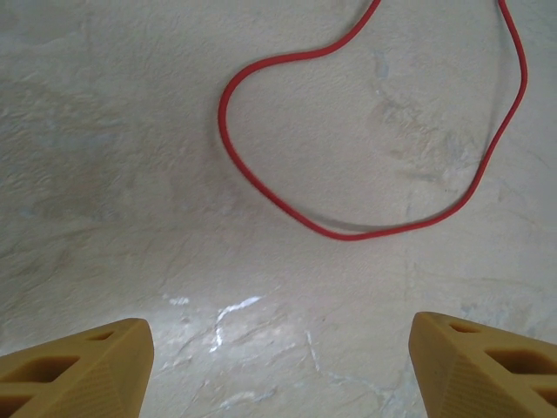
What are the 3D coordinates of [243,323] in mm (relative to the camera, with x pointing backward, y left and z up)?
(-147, 14, -51)

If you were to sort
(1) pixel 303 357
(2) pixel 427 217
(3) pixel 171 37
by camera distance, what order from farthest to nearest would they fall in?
(2) pixel 427 217, (1) pixel 303 357, (3) pixel 171 37

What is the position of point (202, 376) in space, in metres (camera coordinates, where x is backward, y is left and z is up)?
(-0.141, 0.030, -0.071)

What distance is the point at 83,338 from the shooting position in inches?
3.12

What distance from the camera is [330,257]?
165mm

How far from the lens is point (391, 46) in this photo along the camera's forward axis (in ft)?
0.561

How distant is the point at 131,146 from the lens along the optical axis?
0.121 m

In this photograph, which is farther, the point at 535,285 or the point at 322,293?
the point at 535,285

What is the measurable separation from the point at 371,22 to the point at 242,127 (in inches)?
3.42

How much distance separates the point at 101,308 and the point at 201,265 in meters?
0.039

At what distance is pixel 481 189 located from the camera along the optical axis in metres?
0.214

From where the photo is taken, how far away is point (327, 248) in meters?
0.164

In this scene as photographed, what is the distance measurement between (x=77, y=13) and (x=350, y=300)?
0.165m

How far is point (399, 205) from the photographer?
0.600 feet

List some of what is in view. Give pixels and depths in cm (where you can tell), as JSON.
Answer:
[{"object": "table", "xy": [104, 174], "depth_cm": 11.8}, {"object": "red cable", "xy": [346, 237]}]

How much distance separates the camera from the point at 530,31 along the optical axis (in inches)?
8.77

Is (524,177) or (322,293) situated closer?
(322,293)
